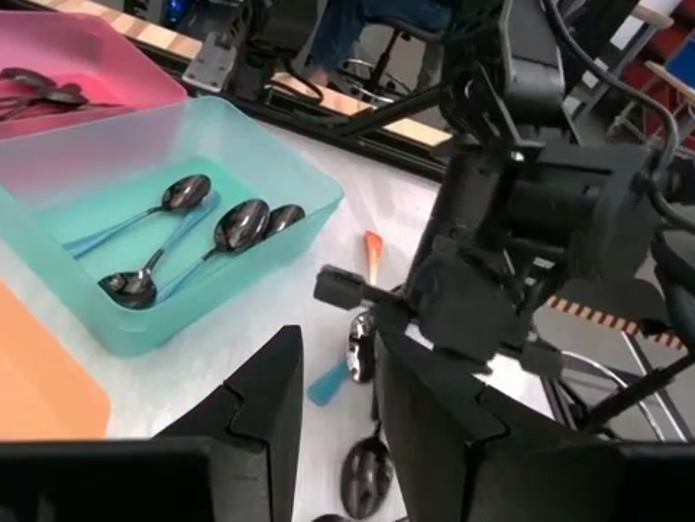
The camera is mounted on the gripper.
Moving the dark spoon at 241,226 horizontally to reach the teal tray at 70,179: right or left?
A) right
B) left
B
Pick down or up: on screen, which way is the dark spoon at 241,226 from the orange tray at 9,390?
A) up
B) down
A
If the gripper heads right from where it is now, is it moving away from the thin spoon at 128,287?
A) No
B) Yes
B
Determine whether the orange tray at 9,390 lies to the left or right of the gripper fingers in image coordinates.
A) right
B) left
B
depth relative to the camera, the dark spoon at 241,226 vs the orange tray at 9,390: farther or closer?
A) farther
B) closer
A
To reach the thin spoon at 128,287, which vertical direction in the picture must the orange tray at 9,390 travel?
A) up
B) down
A
